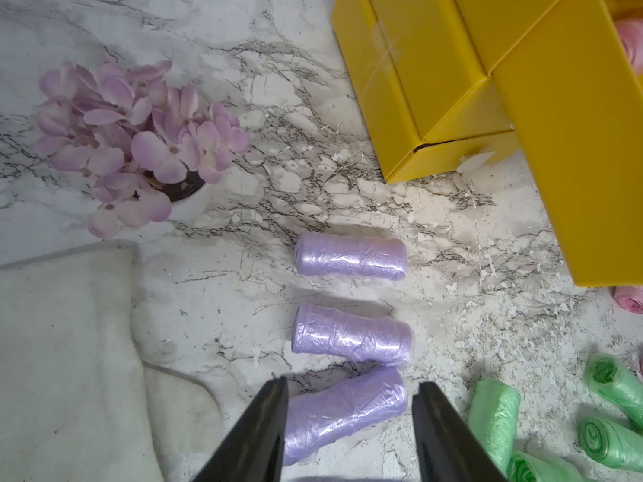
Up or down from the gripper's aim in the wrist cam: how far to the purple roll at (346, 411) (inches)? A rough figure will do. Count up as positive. -5
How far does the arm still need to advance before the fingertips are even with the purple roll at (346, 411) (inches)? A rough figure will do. 3
